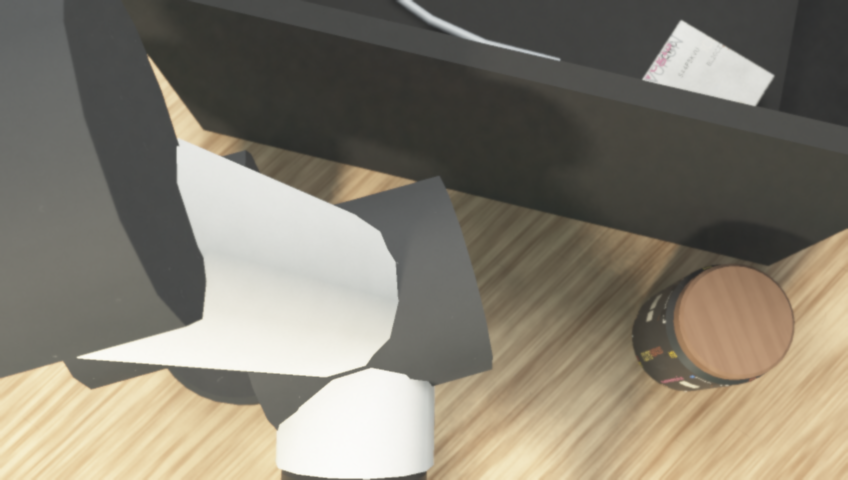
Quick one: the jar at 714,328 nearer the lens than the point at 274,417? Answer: no
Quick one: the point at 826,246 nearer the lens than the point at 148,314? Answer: no
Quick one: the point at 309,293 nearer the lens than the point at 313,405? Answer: yes
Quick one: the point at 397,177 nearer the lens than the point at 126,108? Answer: no
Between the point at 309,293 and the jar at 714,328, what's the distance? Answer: Around 28.2 centimeters.
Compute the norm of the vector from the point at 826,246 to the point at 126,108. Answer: Just about 54.0 centimeters.
